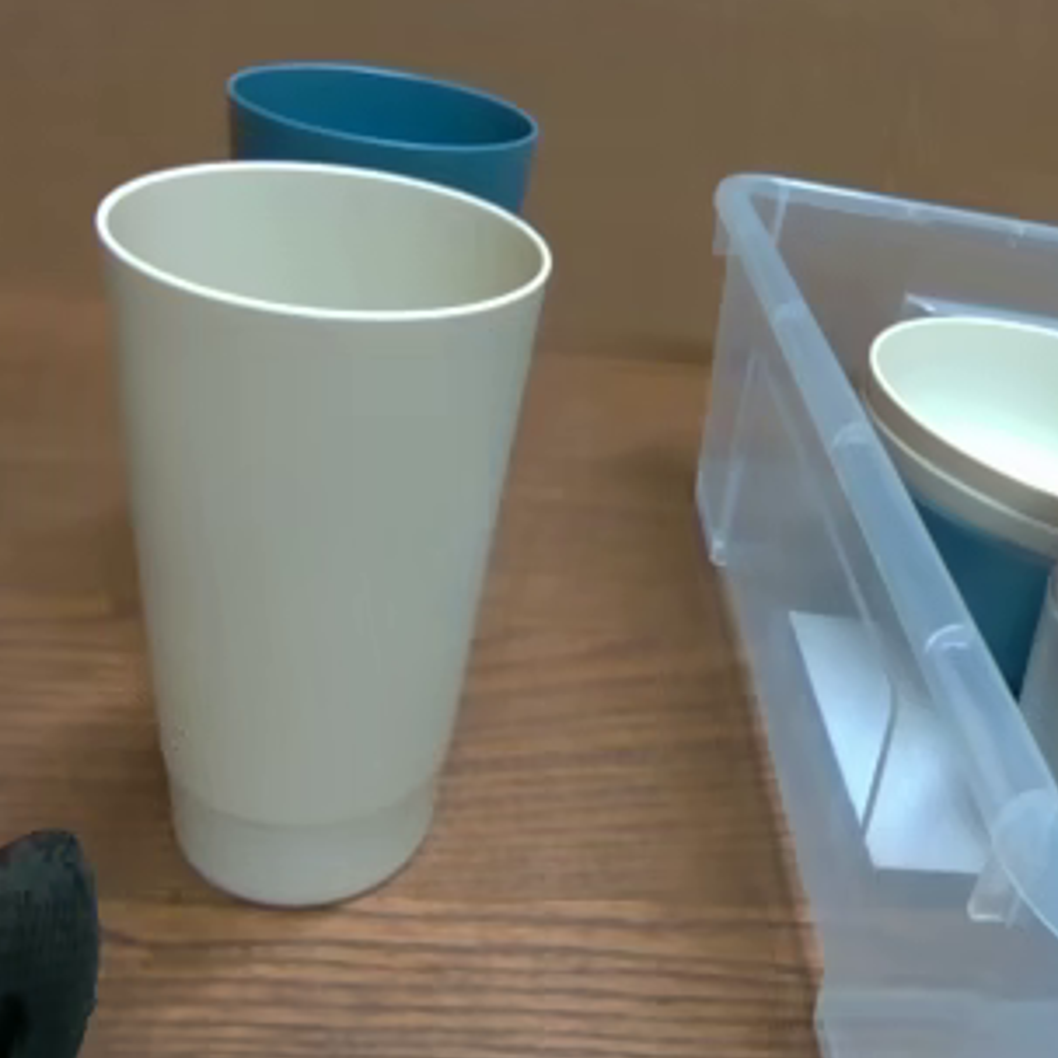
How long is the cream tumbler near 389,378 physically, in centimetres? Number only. 17.6
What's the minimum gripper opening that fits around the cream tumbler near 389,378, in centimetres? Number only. 7.4
